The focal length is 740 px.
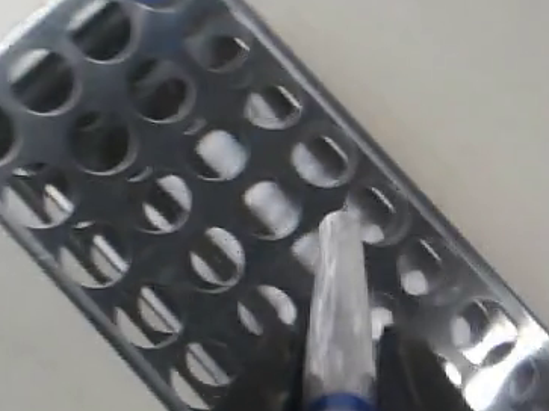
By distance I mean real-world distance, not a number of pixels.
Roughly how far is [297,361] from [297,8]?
10.31 inches

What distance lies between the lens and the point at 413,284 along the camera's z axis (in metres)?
0.24

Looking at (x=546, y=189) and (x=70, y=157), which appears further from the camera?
(x=546, y=189)

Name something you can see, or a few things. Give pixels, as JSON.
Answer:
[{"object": "clear tube", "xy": [336, 290]}]

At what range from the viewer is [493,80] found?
0.33 meters

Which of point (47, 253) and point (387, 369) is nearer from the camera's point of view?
point (387, 369)

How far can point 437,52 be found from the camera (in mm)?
336

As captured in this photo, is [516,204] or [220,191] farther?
[516,204]

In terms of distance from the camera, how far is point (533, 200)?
1.083 feet

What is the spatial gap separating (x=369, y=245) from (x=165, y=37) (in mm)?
98

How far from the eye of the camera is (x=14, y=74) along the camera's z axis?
0.841ft

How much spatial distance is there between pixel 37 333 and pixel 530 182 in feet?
0.75

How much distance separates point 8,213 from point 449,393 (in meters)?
0.20

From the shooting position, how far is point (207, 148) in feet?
0.84

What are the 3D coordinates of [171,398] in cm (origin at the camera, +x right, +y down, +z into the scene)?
(-3.2, 6.1, 24.3)

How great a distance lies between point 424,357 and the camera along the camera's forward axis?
0.10 meters

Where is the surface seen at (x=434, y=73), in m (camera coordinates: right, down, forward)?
(0.074, -0.061, 0.336)

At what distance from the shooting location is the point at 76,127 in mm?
255
